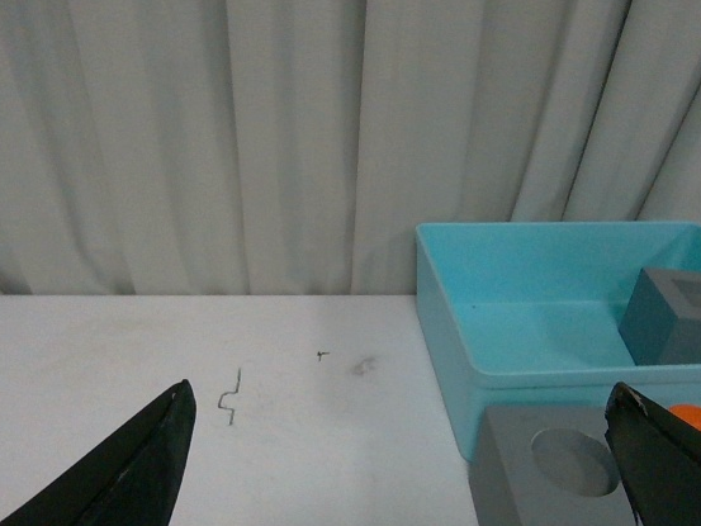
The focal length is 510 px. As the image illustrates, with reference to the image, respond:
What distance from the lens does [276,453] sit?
0.399m

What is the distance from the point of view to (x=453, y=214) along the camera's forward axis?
54.4 cm

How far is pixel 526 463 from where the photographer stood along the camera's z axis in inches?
11.78

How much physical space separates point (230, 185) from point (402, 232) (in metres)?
0.187

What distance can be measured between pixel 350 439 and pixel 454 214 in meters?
0.261

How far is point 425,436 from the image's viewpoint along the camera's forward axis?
0.416 meters

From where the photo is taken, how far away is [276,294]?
1.958 ft

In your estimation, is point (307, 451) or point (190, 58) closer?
point (307, 451)

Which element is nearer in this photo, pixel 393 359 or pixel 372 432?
pixel 372 432

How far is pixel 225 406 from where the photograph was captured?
17.40 inches

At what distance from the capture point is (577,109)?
1.594ft

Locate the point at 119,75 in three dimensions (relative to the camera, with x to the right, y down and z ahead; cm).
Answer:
(-20.0, -16.3, 44.0)

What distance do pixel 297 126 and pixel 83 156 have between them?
8.48 inches

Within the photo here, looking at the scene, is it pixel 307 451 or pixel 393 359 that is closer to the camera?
pixel 307 451

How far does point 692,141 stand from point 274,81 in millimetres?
414

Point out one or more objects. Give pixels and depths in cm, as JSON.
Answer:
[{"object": "round-recess cube", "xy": [562, 494], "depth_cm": 28.1}]

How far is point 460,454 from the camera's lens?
0.401 meters

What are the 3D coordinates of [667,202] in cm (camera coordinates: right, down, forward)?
(34.2, -6.6, 54.9)
